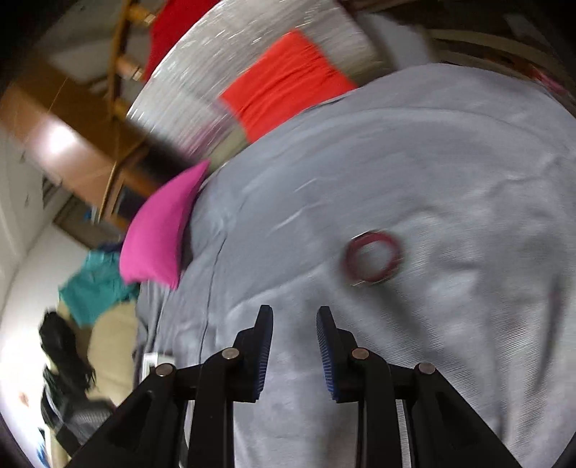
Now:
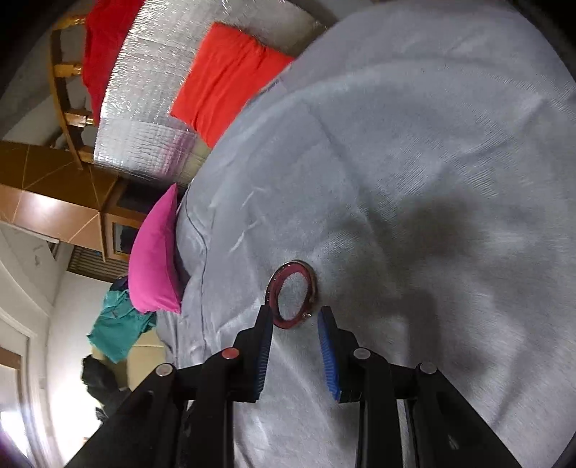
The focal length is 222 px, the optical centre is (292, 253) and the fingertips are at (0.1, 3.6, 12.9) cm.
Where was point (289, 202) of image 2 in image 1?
[365, 190]
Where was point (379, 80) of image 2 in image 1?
[452, 122]
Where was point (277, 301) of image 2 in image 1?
[353, 263]
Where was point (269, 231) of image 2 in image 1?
[339, 210]
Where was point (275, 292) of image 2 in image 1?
[349, 256]
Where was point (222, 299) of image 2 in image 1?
[253, 273]
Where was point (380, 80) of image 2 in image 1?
[453, 122]
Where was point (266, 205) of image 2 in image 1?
[333, 191]
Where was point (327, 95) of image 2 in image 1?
[406, 120]
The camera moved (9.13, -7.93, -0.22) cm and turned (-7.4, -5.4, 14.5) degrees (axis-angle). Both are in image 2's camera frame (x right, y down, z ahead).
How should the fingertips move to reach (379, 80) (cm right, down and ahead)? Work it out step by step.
Match in image 1: (452, 122)
Lens distortion: too large to triangulate
Estimated depth ≈ 15.1 cm
Right of the camera ≈ 8.3 cm
Down from the camera ≈ -16.5 cm
Offset = (right, down, depth) − fingertips = (8.3, -16.5, 15.1) − (0.1, 3.6, 12.9) = (8.2, -20.1, 2.2) cm
Between the fingers? no
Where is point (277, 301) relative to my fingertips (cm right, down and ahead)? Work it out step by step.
Match in image 1: (353, 263)
Lens distortion: small
Without the rotation = (353, 263) rotated by (7.4, 5.4, -14.5) degrees = (373, 215)
Disparity in x = 373 − 277 = 96 px
Pixels from centre = 373 − 292 = 81 px
Depth = (focal length × move right − pixels from centre × move ahead) / disparity = (222 × 9.13 − 81 × (-0.22)) / 96 = (2026.86 − (-17.82)) / 96 = 2044.68 / 96 = 21.3 cm
Right of the camera = (x − centre x) × depth / focal length = (277 − 292) × 21.3 / 222 = -1.4 cm
Down from the camera = (y − centre y) × depth / focal length = (301 − 253) × 21.3 / 222 = 4.6 cm
Offset = (right, down, depth) − fingertips = (-1.4, 4.6, 21.3) − (0.1, 3.6, 12.9) = (-1.5, 1.0, 8.4) cm
Between the fingers? no
